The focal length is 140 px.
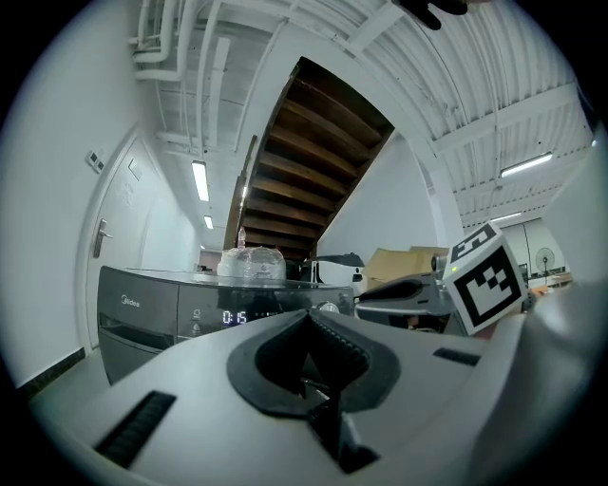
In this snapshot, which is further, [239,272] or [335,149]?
[335,149]

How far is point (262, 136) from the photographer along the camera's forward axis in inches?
44.06

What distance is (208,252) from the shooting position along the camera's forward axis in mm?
4130

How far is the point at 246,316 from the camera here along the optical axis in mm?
220

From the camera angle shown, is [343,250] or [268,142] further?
[343,250]

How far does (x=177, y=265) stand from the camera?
2622 millimetres

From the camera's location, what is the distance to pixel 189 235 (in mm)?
3276

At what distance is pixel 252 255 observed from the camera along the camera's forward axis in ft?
3.594

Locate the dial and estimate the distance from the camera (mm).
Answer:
[330, 307], 289 mm

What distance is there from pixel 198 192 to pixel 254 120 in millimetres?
1857

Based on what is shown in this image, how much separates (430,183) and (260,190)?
2.422 m

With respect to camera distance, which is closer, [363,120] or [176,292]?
[176,292]

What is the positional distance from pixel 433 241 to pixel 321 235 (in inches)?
60.35

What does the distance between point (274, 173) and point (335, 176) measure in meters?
0.764

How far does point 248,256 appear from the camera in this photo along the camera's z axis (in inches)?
42.70

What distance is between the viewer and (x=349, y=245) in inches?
72.71

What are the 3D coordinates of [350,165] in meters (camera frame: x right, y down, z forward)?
(0.556, -0.936, 1.608)

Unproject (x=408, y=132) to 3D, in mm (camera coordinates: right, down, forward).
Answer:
(1136, -1193, 1134)
